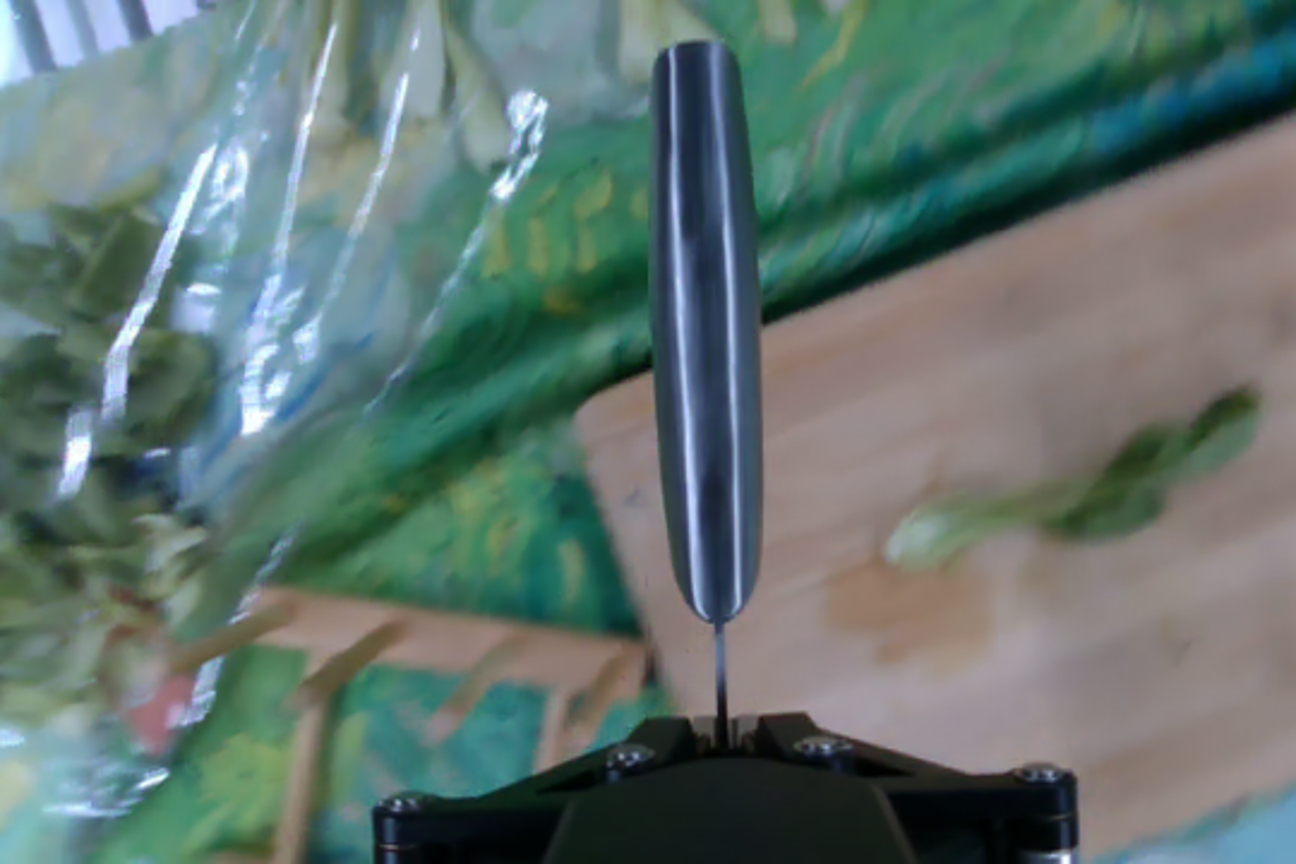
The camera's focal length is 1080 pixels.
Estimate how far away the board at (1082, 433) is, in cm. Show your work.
True size ≈ 23.6 cm
Endpoints: (1006, 233), (1224, 802)
Apparent size = √((1224 − 1006)² + (802 − 233)²) = 609 px
Distance = focal length × true size / apparent size = 1080 × 23.6 / 609 = 41.9 cm
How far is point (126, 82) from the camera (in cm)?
41.6
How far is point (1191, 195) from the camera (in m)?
0.41
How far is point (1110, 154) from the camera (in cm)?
40.7
